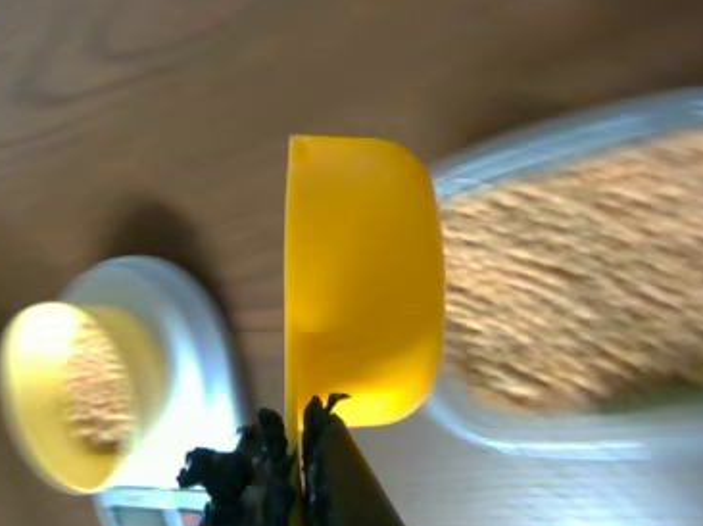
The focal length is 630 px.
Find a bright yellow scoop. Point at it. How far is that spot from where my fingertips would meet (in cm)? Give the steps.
Where the fingertips would meet: pixel (275, 473), depth ≈ 9.5 cm
Bright yellow scoop: pixel (365, 265), depth ≈ 11.3 cm
Ahead = object depth - fingertip depth = 11.3 - 9.5 = 1.8 cm
Right of the fingertips ≈ 1.6 cm
Down from the fingertips ≈ -3.1 cm
Total distance = √(ahead² + right² + down²) = √(1.8² + 1.6² + (-3.1)²) = 3.9 cm
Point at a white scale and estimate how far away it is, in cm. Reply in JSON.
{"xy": [148, 509], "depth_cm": 44.4}
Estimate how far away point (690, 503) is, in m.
0.27
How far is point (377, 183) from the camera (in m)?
0.12
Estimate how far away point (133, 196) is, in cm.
44.5
